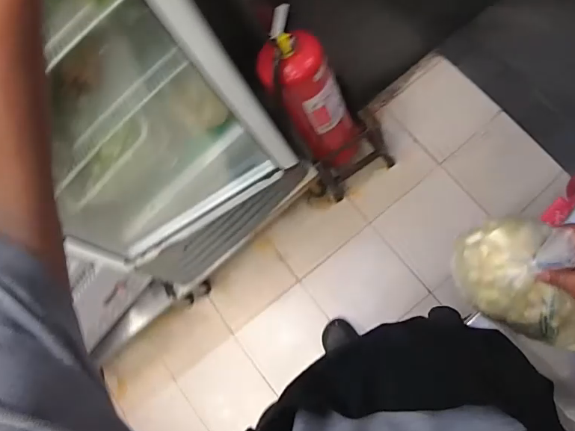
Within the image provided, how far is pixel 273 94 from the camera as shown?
0.968m

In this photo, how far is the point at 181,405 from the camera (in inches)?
59.66

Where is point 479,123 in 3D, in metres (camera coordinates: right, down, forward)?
(0.622, -0.294, 1.380)

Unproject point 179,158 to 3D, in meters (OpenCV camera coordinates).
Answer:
(-0.259, -0.128, 1.070)

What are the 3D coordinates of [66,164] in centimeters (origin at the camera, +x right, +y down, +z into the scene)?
(-50.1, -9.2, 94.5)

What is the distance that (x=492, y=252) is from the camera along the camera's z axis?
0.408m

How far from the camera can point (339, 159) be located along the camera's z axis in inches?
53.97

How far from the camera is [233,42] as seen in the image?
120.7 cm

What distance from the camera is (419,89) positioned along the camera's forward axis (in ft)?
4.923

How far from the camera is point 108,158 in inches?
37.12

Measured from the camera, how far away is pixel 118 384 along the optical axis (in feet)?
5.323

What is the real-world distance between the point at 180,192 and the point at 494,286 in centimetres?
87.9

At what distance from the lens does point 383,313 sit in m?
1.325
